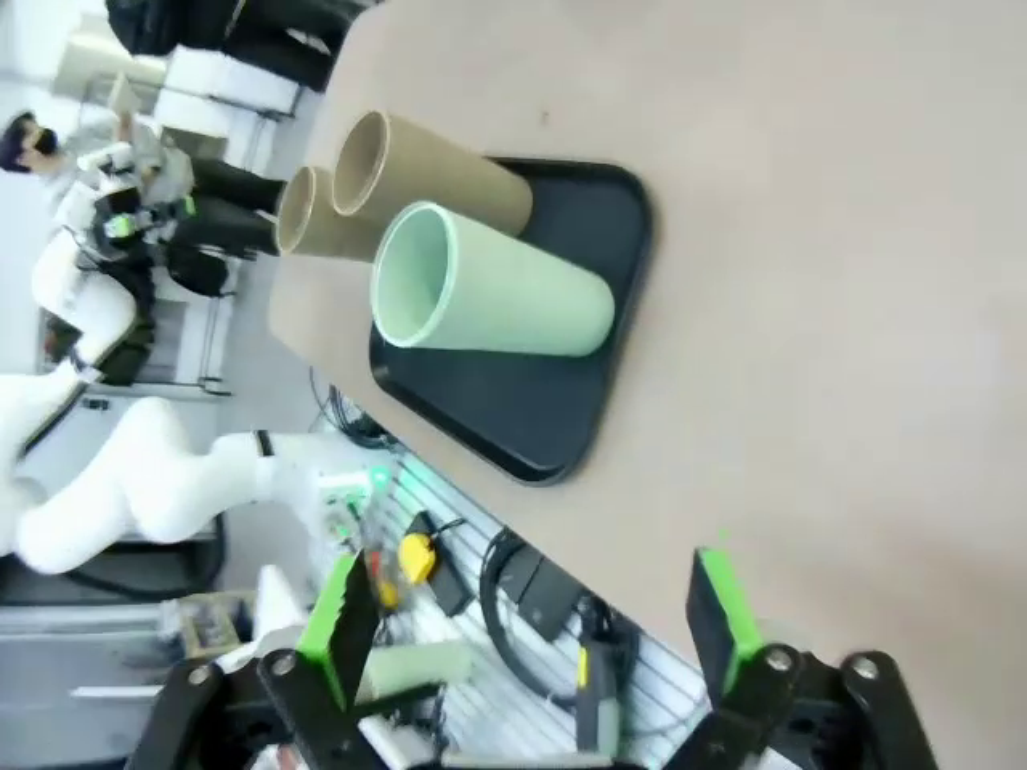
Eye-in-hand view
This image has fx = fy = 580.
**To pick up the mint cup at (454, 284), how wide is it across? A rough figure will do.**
Something like 7 centimetres.

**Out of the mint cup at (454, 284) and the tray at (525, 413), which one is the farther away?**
the tray

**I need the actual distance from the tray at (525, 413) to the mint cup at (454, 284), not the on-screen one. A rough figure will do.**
About 19 centimetres, straight-line.

